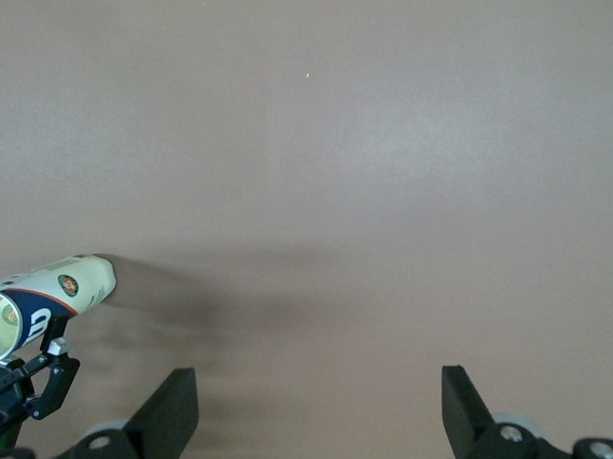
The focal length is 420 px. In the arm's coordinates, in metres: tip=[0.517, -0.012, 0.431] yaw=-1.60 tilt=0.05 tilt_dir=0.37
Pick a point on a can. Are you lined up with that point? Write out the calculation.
Can: at (70, 286)
Spot straight below the gripper: (342, 242)
Gap right in the image ~ -0.304 m
Gap up in the image ~ -0.031 m
Image right, in the arm's axes = (cos(yaw), sin(yaw)) = (cos(-1.60), sin(-1.60)) = (-0.029, -1.000)
Image up, in the arm's axes = (-sin(yaw), cos(yaw)) = (1.000, -0.029)
Move = gap right * image right + gap up * image up = -0.304 * (-0.029, -1.000) + (-0.031) * (1.000, -0.029) = (-0.022, 0.305) m
New position = tip + move = (0.517, -0.012) + (-0.022, 0.305) = (0.495, 0.293) m
Distance to move = sqrt((-0.022)**2 + 0.305**2) = 0.306 m
Lined up (within 0.02 m)? 0.306 >= 0.02, so no
